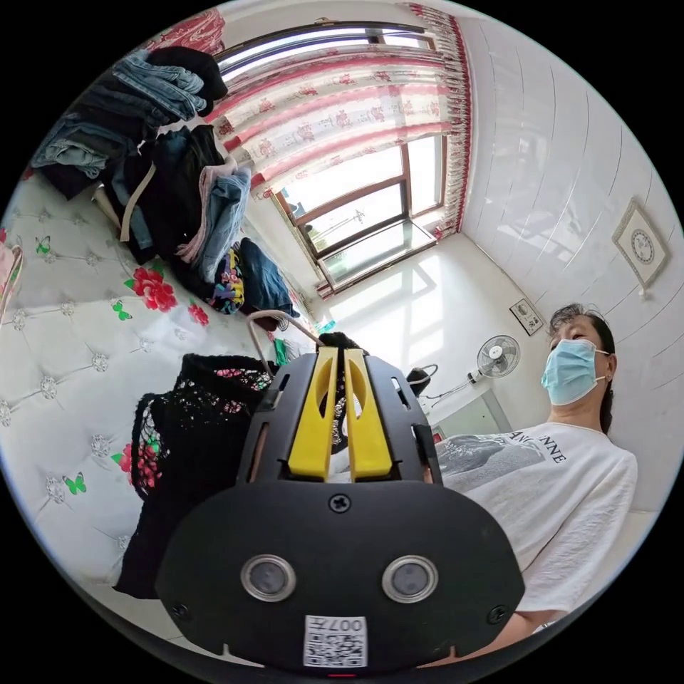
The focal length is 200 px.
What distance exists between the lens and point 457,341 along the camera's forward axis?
6.707 ft

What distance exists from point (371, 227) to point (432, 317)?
1.37m

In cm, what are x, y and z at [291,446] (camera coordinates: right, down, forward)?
(-1.9, 3.6, 6.7)

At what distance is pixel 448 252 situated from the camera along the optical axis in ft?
7.88

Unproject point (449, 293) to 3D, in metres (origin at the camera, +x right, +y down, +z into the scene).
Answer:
(1.306, -0.679, 2.224)

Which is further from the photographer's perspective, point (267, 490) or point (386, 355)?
point (386, 355)

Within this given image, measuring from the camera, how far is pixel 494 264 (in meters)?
2.17

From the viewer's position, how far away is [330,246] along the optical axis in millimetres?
2398

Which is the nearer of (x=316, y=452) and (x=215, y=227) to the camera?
(x=316, y=452)

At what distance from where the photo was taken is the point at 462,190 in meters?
1.86

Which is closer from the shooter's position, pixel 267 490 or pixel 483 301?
pixel 267 490

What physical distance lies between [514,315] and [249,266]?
2738mm

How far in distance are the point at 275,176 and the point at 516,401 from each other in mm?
3174

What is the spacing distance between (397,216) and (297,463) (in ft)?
9.58

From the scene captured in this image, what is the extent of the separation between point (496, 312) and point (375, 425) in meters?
2.70

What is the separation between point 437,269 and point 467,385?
4.946ft

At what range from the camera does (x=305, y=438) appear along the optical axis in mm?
71

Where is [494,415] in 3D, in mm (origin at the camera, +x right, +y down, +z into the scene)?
(1627, 721, 1745)

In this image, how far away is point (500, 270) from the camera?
2122 millimetres

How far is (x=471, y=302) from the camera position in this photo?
6.960 feet

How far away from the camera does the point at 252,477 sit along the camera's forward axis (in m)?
0.06

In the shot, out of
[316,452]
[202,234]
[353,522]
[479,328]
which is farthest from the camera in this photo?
[479,328]

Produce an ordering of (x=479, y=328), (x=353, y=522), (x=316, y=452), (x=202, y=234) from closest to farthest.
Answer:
(x=353, y=522) → (x=316, y=452) → (x=202, y=234) → (x=479, y=328)
